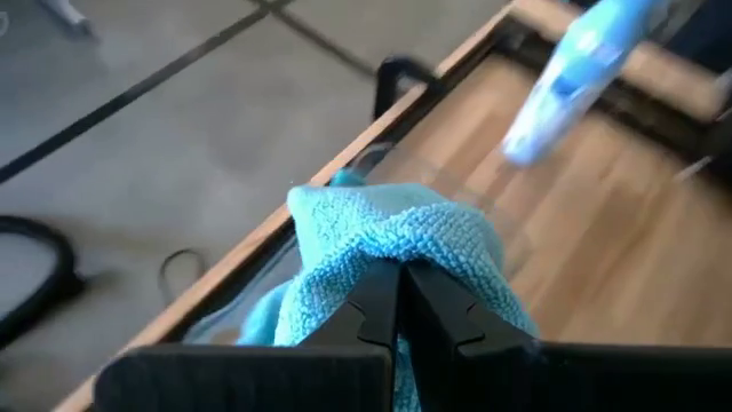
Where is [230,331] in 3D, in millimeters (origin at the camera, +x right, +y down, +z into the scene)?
(-136, 120, 363)

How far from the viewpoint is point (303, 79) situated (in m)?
1.65

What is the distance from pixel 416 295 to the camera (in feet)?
0.27

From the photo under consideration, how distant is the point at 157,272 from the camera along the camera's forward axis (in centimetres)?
121.8

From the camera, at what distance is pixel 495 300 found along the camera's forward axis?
0.10 meters

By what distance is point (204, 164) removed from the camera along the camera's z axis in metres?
1.43

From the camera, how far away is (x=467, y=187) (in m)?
0.45

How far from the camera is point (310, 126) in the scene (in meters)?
1.53

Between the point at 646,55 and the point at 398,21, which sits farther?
the point at 398,21

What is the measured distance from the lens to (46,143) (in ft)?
4.72

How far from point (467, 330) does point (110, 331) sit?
4.522 feet

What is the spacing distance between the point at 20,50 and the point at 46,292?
1.30 meters

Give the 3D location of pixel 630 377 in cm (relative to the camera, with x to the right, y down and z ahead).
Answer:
(2.6, 1.6, 3.6)

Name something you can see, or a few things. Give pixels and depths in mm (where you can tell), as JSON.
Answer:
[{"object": "clear basket", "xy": [378, 160]}, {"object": "blurred white-and-blue bottle", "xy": [578, 70], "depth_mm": 345}, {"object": "fuzzy teal-blue towel", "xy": [389, 247], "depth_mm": 98}]

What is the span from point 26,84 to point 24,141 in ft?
1.05

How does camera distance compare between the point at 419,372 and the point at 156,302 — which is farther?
the point at 156,302

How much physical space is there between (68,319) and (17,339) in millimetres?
133

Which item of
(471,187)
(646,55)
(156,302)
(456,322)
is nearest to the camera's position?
(456,322)
